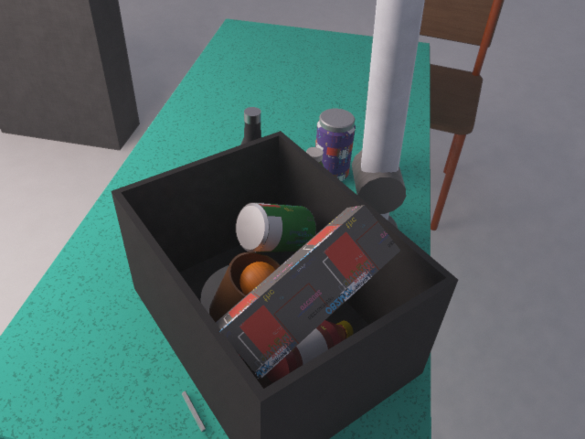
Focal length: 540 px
Tell me if the jar near column 336, row 141 is beyond 48cm from the camera.
yes
what's the real distance the jar near column 336, row 141 to the box near column 307, row 288
Give it in centimeters.
52.2
Which is at a greater distance from the camera, the can near column 274, row 228 or the box near column 307, row 288?
can
Judging by depth only, is pixel column 324, row 414 nearer to the viewer than pixel column 131, row 170?
yes
nearer the camera? pixel column 338, row 127 or pixel column 52, row 173
pixel column 338, row 127
Give me the range from the camera to pixel column 565, row 319. Give it in centimeters.
175.5
